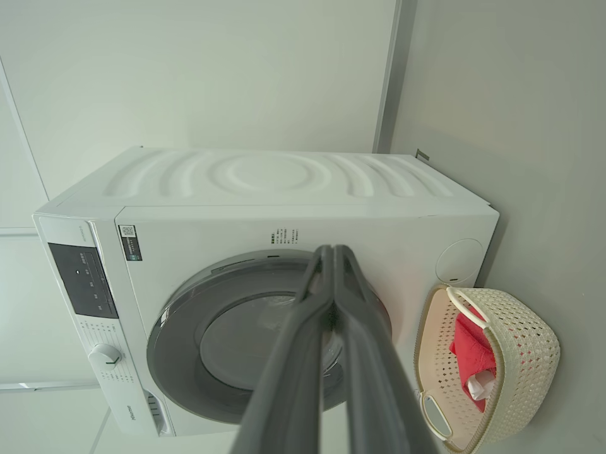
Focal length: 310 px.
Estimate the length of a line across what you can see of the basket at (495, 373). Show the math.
Actual size ~ 23.7 cm
Edges: (414, 359), (550, 384)
Size in the image = sqrt((550 - 414)**2 + (384 - 359)**2) = 138 px
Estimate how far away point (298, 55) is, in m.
0.933
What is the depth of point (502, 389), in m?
0.422
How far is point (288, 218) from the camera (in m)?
0.471
